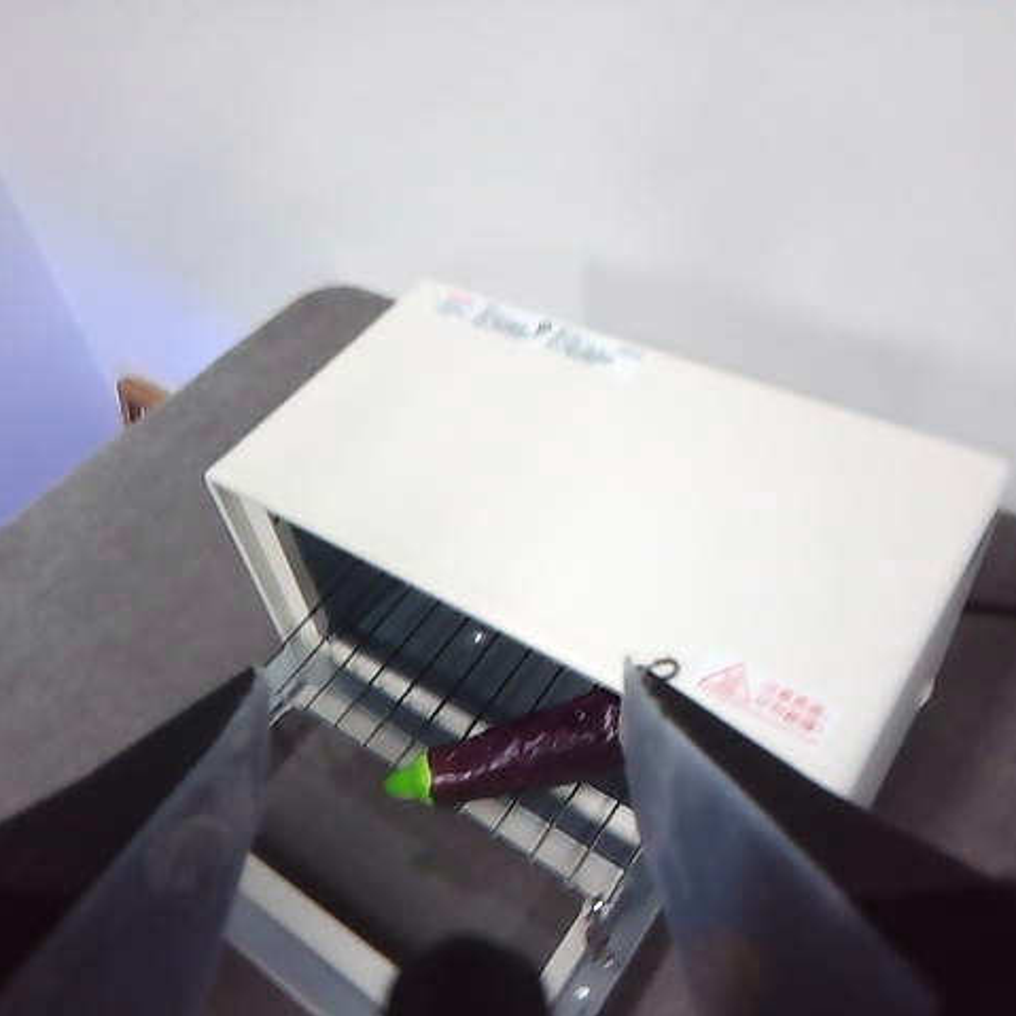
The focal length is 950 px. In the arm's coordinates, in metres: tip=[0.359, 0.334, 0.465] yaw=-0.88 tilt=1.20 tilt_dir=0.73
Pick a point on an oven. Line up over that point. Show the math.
Oven: pixel (650, 469)
Where the gripper would land: below the image
Gap right in the image ≈ 0.081 m
Gap up in the image ≈ 0.283 m
Image right, in the arm's axes = (cos(yaw), sin(yaw)) = (cos(-0.88), sin(-0.88)) = (0.637, -0.771)
Image up, in the arm's axes = (-sin(yaw), cos(yaw)) = (0.771, 0.637)
Move = gap right * image right + gap up * image up = 0.081 * (0.637, -0.771) + 0.283 * (0.771, 0.637) = (0.270, 0.118) m
Goal = tip + move = (0.359, 0.334) + (0.270, 0.118) = (0.629, 0.452) m
Distance to move = sqrt(0.270^2 + 0.118^2) = 0.295 m
Already lined up (within 0.02 m)? 0.295 >= 0.02, so no
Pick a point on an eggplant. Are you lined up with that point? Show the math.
Eggplant: pixel (533, 747)
Where the gripper would land: below the image
Gap right in the image ≈ 0.015 m
Gap up in the image ≈ 0.193 m
Image right, in the arm's axes = (cos(yaw), sin(yaw)) = (cos(-0.88), sin(-0.88)) = (0.637, -0.771)
Image up, in the arm's axes = (-sin(yaw), cos(yaw)) = (0.771, 0.637)
Move = gap right * image right + gap up * image up = 0.015 * (0.637, -0.771) + 0.193 * (0.771, 0.637) = (0.158, 0.111) m
Goal = tip + move = (0.359, 0.334) + (0.158, 0.111) = (0.517, 0.445) m
Distance to move = sqrt(0.158^2 + 0.111^2) = 0.193 m
Lined up (within 0.02 m)? 0.193 >= 0.02, so no
